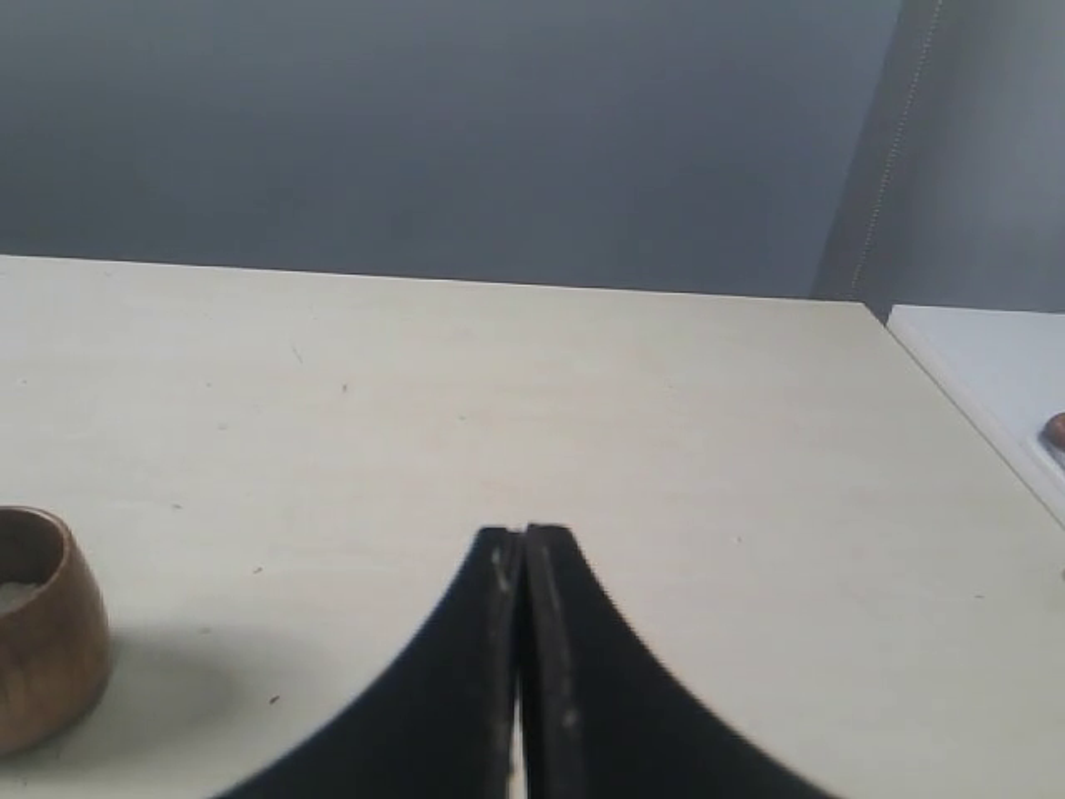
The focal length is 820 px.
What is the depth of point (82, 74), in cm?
88.3
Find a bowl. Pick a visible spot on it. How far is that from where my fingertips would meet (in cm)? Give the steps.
Where the fingertips would meet: at (526, 583), depth ~ 12.0 cm
Bowl: at (54, 628), depth ~ 30.2 cm
Ahead = object depth - fingertip depth = 30.2 - 12.0 = 18.2 cm
Right of the fingertips ~ -17.3 cm
Down from the fingertips ~ 6.4 cm
Total distance = sqrt(ahead**2 + right**2 + down**2) = sqrt(18.2**2 + (-17.3)**2 + 6.4**2) = 25.9 cm
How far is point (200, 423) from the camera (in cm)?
51.3
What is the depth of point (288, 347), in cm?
60.0
